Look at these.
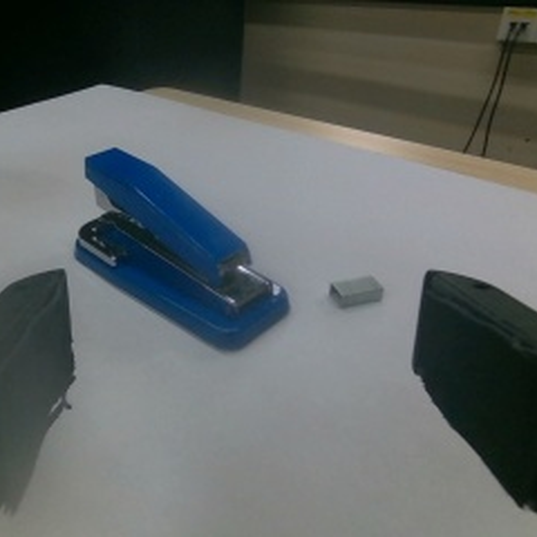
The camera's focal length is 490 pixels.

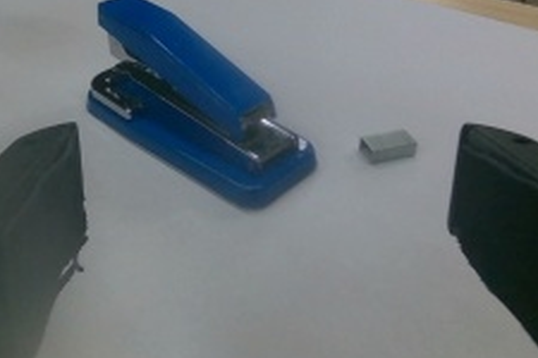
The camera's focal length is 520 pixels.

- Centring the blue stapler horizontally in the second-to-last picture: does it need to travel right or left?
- right
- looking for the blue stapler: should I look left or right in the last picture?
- left
